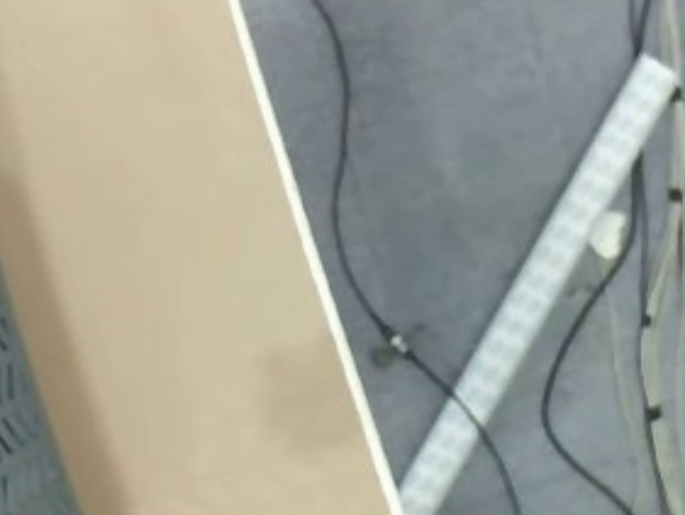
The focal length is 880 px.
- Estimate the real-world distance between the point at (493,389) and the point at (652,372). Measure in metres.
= 0.232
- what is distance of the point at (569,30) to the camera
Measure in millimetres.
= 1204
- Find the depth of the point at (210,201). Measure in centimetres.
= 33.2
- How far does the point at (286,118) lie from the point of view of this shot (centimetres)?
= 122.3
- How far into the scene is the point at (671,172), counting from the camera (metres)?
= 1.198
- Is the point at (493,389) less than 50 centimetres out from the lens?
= no
